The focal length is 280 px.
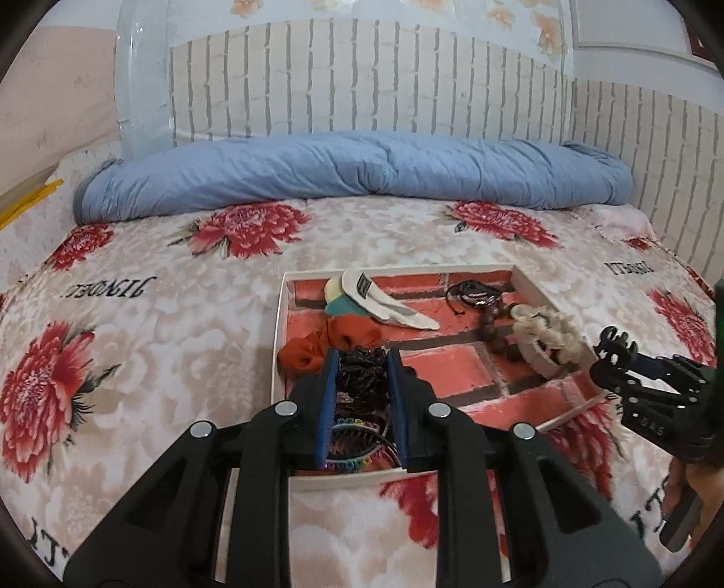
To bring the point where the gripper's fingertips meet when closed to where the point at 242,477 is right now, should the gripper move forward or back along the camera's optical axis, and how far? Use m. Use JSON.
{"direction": "back", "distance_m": 0.083}

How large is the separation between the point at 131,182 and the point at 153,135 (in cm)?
45.2

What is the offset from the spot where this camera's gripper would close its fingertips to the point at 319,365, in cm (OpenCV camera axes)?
(-3.4, 2.8, 9.1)

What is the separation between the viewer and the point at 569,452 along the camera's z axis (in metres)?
0.172

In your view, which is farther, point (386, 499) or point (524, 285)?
point (524, 285)

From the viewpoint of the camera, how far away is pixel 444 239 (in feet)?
1.636

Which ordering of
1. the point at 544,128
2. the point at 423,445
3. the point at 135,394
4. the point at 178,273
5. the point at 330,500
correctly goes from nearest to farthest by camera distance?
the point at 423,445 → the point at 330,500 → the point at 135,394 → the point at 178,273 → the point at 544,128

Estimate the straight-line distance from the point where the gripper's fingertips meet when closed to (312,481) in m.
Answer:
0.092

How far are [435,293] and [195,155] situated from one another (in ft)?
2.385

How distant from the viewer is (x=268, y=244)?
0.470 m

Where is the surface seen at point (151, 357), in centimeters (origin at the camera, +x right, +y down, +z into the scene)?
(-23.8, 7.8, 24.3)

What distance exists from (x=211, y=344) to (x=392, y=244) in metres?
0.327

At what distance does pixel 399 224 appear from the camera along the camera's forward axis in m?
0.550

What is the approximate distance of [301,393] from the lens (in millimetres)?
89

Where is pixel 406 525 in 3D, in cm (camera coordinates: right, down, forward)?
(3.1, 16.7, 14.2)

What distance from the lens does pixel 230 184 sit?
1.955ft

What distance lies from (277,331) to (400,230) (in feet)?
1.149

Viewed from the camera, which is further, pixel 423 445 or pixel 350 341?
pixel 350 341

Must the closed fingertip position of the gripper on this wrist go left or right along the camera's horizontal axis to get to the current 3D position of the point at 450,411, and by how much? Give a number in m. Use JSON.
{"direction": "right", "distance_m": 0.026}

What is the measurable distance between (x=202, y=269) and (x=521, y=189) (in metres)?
0.812

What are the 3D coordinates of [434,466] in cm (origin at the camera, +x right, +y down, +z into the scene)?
(2.0, 5.0, 6.5)

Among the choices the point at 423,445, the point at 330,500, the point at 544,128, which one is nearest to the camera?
the point at 423,445

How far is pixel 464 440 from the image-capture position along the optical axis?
0.201ft

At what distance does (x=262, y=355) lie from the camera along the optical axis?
264mm

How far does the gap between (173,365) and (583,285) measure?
1.974 feet

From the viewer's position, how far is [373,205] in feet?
2.076

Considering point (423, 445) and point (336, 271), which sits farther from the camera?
point (336, 271)
